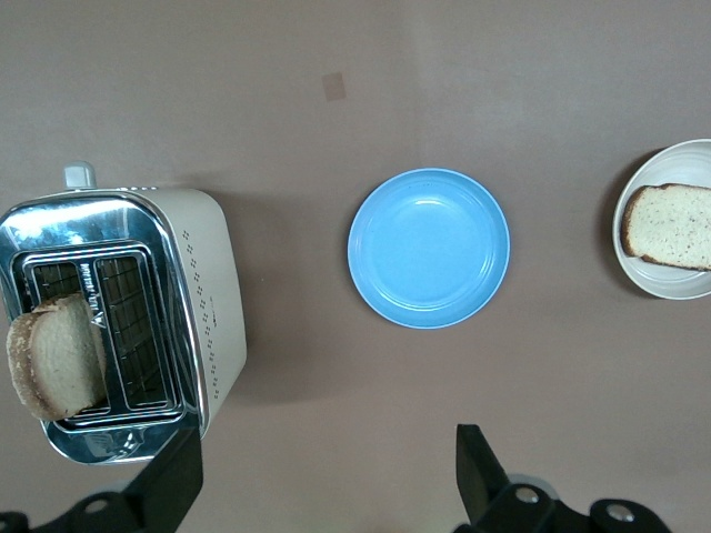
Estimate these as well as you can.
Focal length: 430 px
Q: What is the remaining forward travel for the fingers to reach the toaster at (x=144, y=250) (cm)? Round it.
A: About 20cm, forward only.
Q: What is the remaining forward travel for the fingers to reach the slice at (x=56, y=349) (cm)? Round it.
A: About 18cm, forward only.
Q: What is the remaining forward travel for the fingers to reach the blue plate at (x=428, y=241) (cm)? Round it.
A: About 38cm, forward only.
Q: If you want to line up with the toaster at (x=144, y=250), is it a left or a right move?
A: Should be left.
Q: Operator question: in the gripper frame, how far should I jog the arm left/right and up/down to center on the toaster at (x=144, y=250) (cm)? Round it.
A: Shift 17cm left and 6cm up.
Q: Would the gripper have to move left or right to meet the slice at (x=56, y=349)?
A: Left, that's it.
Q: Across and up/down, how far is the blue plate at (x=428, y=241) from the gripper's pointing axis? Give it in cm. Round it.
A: You'd move 10cm right and 7cm up.
